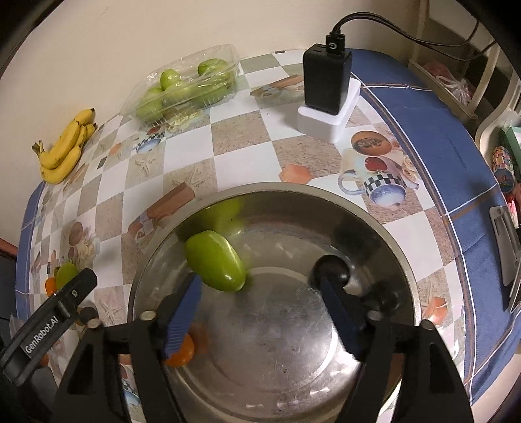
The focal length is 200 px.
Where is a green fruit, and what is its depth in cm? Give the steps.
Position in the image: (210, 256)
Endpoints: (194, 235), (237, 290)
Apparent size = sqrt((237 - 194)^2 + (290 - 235)^2) = 70 px
Physical size: about 5.6 cm
Depth = focal length * physical size / apparent size = 200 * 5.6 / 70 = 16.0 cm
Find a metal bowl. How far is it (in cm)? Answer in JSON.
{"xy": [270, 359], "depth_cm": 13.7}
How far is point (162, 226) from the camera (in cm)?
19.3
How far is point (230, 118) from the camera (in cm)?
23.2
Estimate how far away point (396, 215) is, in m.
0.159
